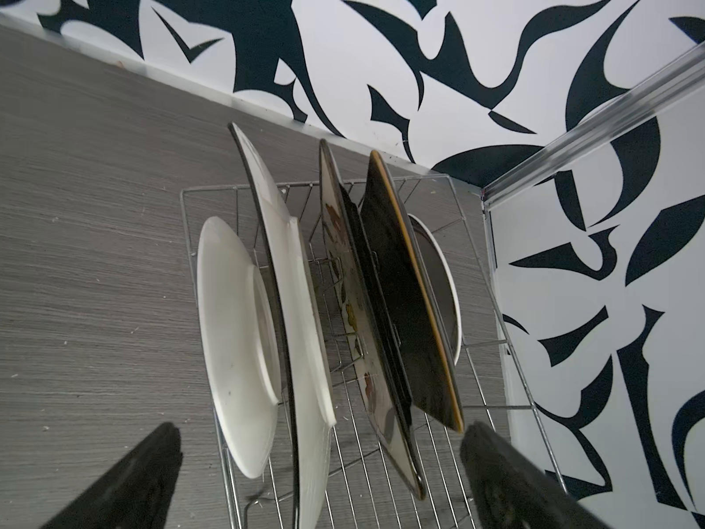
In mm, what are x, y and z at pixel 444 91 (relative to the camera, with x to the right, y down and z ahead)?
(134, -242, 461)

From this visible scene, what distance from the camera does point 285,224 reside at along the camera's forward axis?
0.179 m

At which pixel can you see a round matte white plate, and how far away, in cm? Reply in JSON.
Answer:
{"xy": [231, 343], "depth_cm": 17.5}

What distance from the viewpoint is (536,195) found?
591 mm

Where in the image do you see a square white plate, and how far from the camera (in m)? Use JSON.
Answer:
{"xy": [287, 274], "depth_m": 0.161}

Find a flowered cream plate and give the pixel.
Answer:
[350, 321]

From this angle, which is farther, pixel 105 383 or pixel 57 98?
pixel 57 98

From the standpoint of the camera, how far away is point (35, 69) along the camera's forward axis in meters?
0.318

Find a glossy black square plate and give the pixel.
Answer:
(406, 311)

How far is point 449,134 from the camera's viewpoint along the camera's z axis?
533 millimetres

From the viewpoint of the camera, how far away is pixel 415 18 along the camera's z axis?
37.3 centimetres

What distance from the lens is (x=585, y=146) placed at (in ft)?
1.696

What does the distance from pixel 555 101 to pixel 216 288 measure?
547 mm

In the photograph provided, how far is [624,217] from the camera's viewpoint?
0.465 m

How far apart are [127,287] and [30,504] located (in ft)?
0.619

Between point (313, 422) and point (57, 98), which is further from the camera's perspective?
point (57, 98)

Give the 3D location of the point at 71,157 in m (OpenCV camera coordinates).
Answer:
(-0.323, -0.116, 0.310)

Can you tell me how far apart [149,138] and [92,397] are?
0.944ft

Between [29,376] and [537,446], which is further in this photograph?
[537,446]

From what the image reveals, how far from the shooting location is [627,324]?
43.9cm

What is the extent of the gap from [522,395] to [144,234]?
2.032ft
